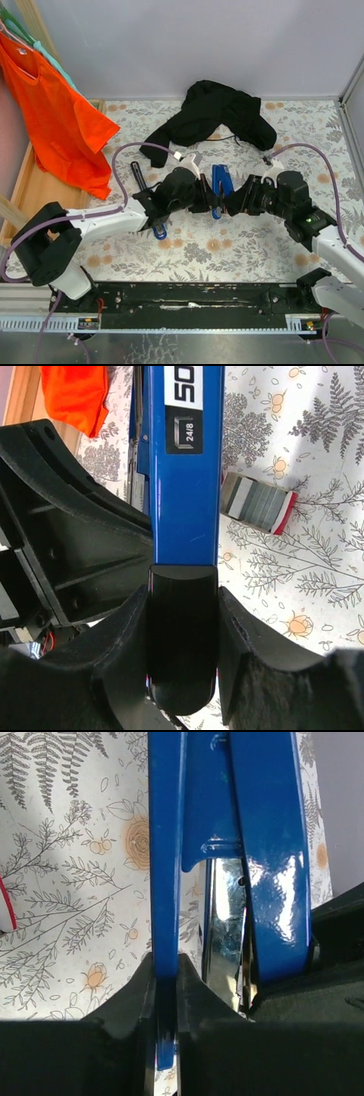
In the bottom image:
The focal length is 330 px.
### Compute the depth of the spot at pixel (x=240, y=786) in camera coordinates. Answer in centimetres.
I'd say 9.1 cm.

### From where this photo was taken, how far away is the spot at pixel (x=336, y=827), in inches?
Roughly 22.6 in from the viewpoint.

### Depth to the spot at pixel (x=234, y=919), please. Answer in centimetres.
11.7 cm, roughly.

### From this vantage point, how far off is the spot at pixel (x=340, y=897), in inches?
6.0 in, roughly.

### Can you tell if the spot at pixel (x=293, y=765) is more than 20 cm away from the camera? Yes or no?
no

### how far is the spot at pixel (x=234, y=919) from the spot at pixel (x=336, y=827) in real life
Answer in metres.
Just about 0.545 m.

